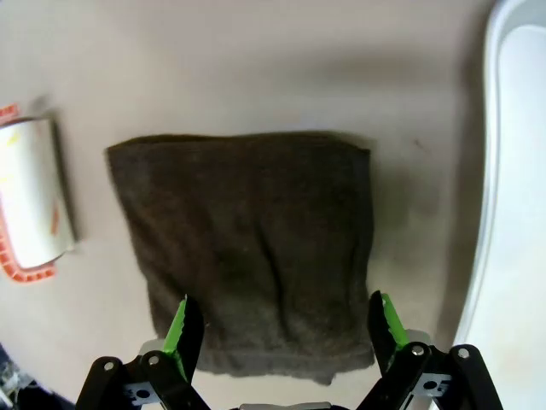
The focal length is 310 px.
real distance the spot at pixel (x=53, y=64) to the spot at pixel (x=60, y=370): 43 cm.
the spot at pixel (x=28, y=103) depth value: 20 cm.
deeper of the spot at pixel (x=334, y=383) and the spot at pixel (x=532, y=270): The spot at pixel (x=334, y=383).
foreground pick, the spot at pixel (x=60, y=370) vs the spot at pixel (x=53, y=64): The spot at pixel (x=53, y=64).
